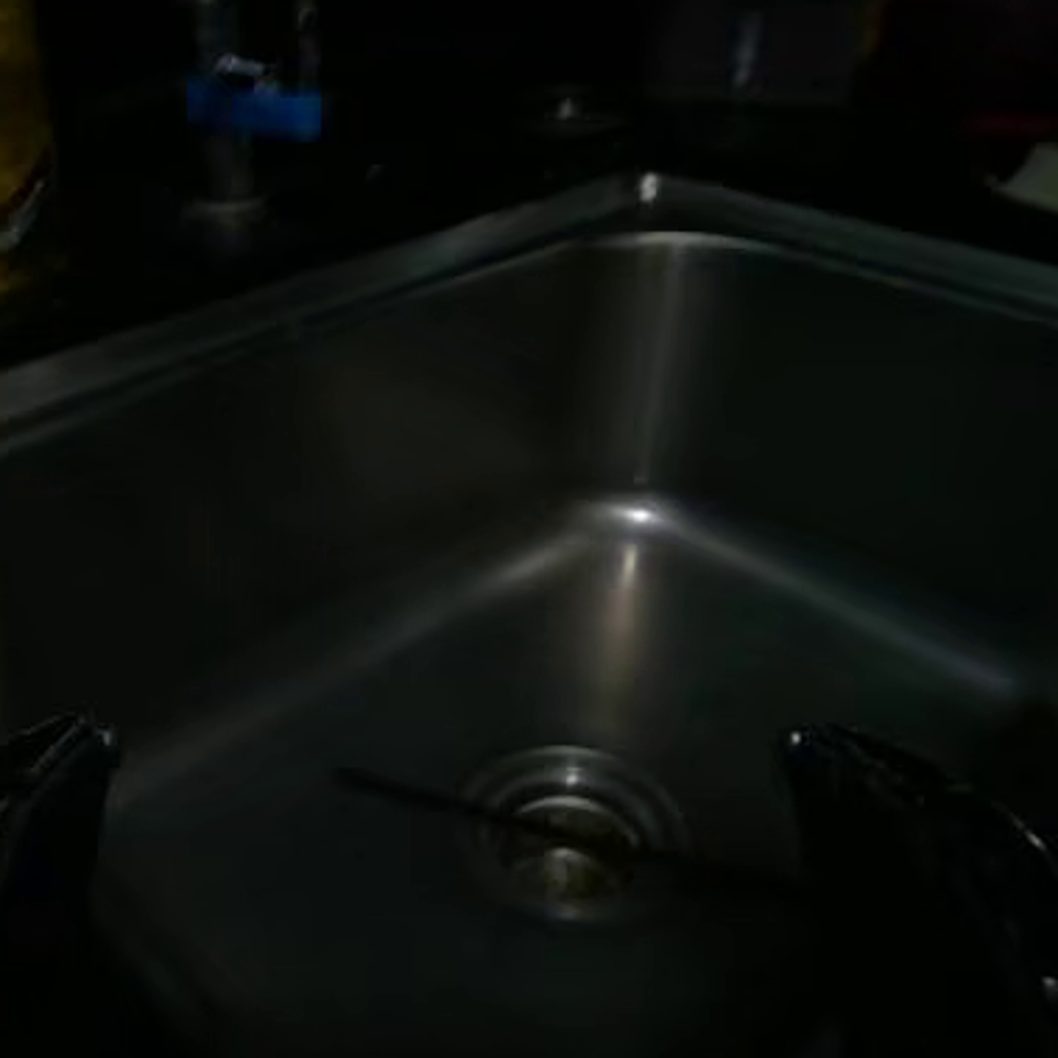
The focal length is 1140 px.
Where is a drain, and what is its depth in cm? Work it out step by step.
Location: (593, 841)
Edges: (464, 833), (685, 833)
Size in pixels = 685 - 464 = 221 px
True size ≈ 10.7 cm
Distance from the camera = focal length · true size / size in pixels = 1140 · 10.7 / 221 = 55.2 cm
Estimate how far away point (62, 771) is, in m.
0.094
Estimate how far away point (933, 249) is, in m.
0.574
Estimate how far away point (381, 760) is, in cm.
58.0
